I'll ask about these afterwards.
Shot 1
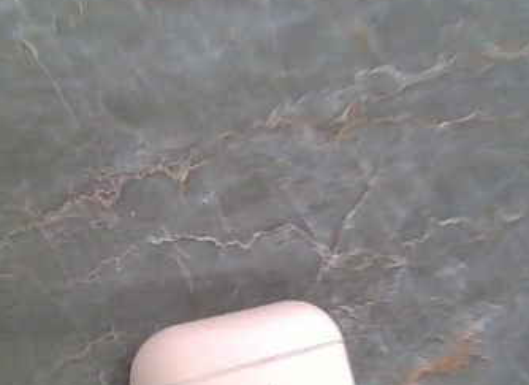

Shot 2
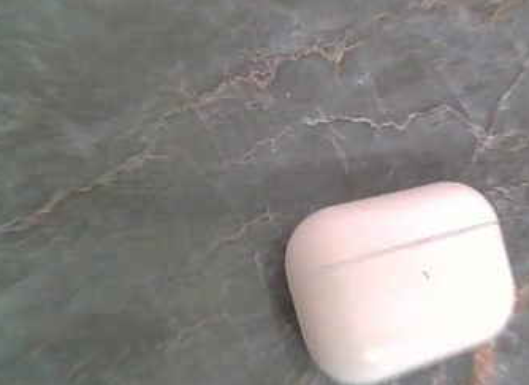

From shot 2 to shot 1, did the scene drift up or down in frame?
down
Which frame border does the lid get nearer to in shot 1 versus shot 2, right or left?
left
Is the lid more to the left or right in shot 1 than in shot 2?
left
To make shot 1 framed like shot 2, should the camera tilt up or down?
down
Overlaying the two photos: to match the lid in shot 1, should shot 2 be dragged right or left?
left
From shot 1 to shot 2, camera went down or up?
down
